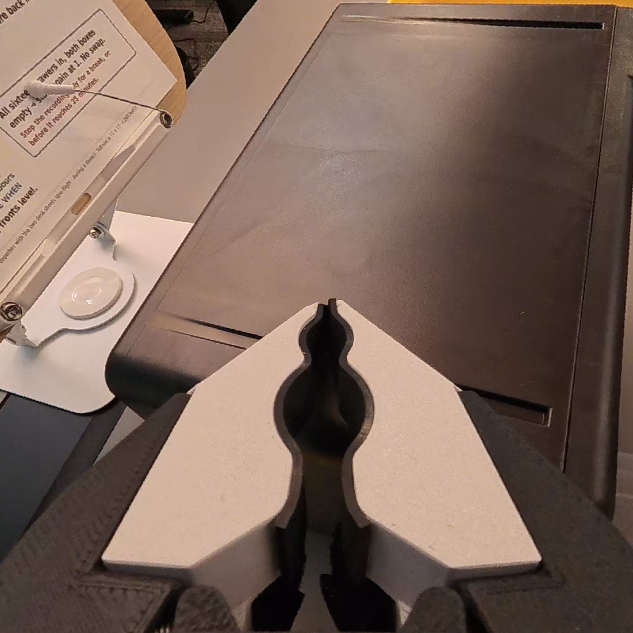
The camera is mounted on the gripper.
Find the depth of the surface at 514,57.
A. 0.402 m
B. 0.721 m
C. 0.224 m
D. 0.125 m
C
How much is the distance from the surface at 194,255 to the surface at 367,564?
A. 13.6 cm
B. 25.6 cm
A
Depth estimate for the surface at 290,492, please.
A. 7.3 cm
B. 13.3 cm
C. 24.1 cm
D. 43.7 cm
A
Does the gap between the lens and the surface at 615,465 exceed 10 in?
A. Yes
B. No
B
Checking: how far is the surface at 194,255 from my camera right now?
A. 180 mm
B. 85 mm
A
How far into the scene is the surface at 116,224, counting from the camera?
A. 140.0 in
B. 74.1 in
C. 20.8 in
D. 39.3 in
C
